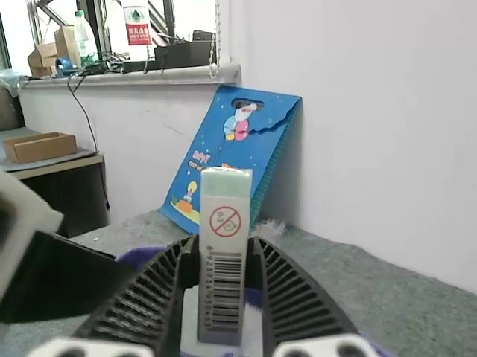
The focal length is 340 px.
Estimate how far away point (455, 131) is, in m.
0.375
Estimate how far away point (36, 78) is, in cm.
134.2
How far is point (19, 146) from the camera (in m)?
1.006
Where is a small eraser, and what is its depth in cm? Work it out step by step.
Pixel: (226, 187)
Edge pixels: (217, 343), (227, 168)
Apparent span = √((227 − 217)² + (343 − 168)²) = 175 px
Physical span ≈ 6.0 cm
Distance = focal length × physical span / apparent span = 340 × 6.0 / 175 = 11.7 cm
